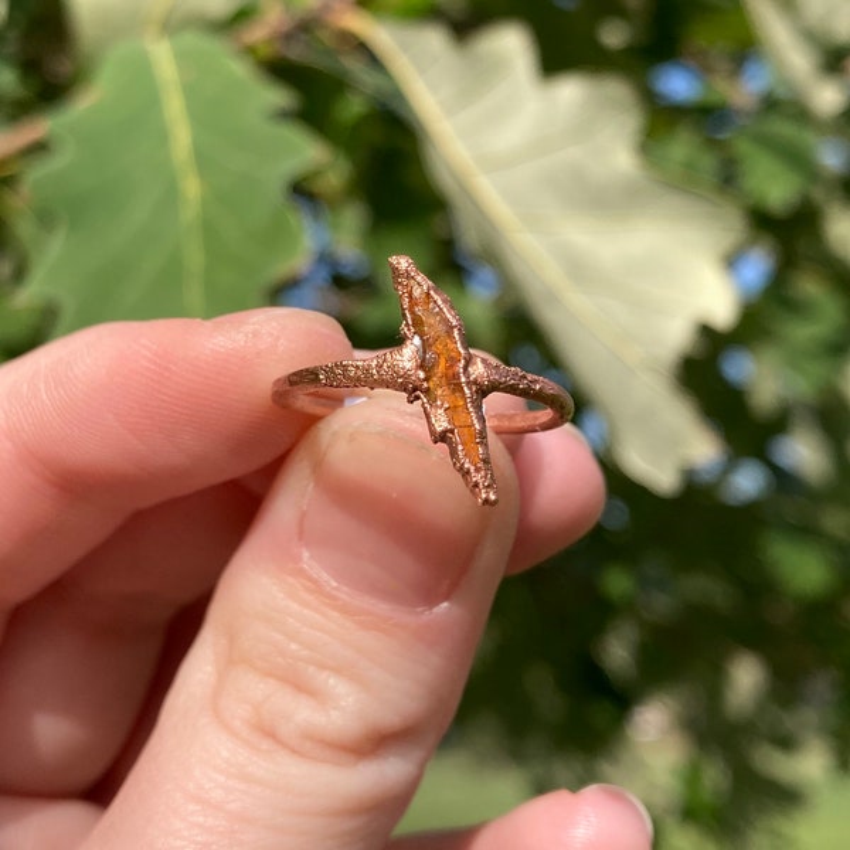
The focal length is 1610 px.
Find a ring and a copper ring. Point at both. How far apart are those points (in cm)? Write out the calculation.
Ring: at (434, 380), depth ~ 11.0 cm
Copper ring: at (400, 377), depth ~ 11.0 cm
Offset across the image ~ 0.2 cm
Depth offset = 11.0 - 11.0 = 0.0 cm
Distance = sqrt(offset across the image**2 + depth offset**2) = sqrt(0.2**2 + 0.0**2) = 0.2 cm
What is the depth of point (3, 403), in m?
0.130
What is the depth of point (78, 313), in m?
0.137
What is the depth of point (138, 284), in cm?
13.9
